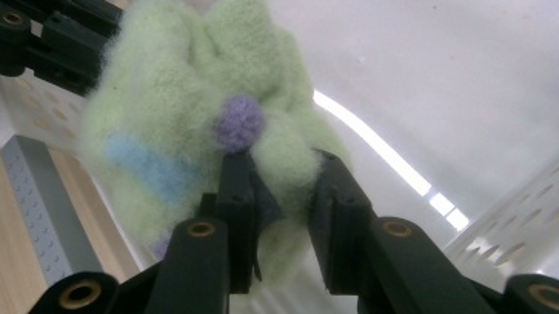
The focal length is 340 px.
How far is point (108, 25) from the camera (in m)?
0.111
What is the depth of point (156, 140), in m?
0.088
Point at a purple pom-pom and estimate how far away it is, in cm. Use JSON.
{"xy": [242, 120], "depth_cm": 8.9}
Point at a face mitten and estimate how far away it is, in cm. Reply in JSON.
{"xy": [200, 94], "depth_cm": 8.7}
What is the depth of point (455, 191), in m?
0.150
